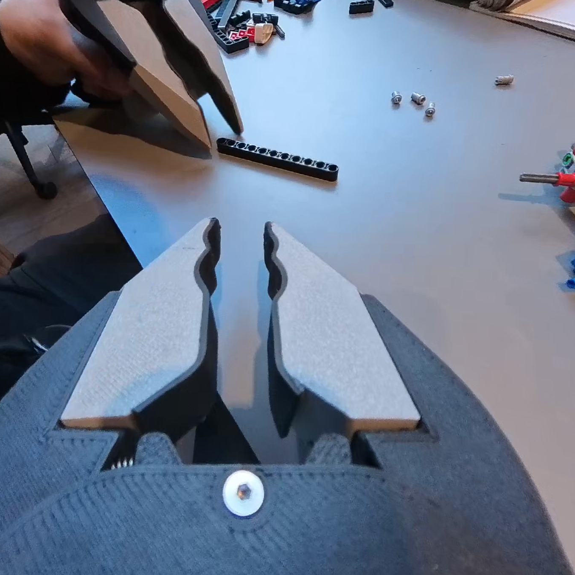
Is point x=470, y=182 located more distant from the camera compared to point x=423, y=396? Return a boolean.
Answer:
True
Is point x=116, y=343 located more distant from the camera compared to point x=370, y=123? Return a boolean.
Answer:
False
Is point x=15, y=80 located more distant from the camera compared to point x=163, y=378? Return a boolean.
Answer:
True
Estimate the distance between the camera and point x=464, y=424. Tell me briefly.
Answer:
Approximately 71 millimeters.
